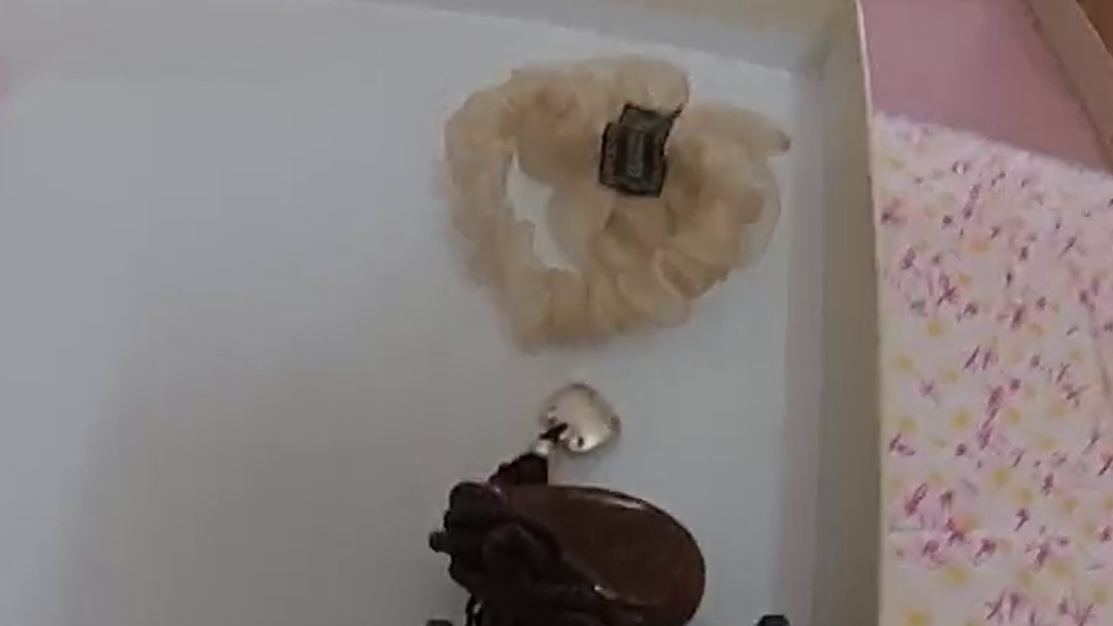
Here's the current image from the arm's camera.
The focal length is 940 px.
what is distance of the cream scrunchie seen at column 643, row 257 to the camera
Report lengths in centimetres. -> About 19.6 cm
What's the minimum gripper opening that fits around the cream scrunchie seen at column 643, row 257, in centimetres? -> About 7.1 cm
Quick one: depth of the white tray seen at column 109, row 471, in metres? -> About 0.168 m
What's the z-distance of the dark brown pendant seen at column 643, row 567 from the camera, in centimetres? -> About 15.2 cm
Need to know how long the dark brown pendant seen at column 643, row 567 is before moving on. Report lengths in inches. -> About 1.2 in
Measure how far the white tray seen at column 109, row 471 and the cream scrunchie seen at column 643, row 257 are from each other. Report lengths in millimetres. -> About 118 mm
